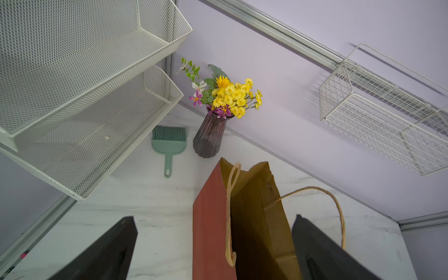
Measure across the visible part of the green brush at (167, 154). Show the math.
Real size ~ 18.6 cm
Edge pixels: (166, 177), (170, 127)
Apparent size = sqrt((170 - 166)**2 + (177 - 127)**2) = 50 px
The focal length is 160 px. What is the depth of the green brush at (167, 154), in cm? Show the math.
Distance from the camera = focal length * real size / apparent size = 160 * 18.6 / 50 = 59.5 cm
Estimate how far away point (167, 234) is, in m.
0.419
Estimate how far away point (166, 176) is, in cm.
50.3
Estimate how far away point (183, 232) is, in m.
0.433
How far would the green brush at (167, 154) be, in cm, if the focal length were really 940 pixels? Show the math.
Distance from the camera = focal length * real size / apparent size = 940 * 18.6 / 50 = 349.7 cm
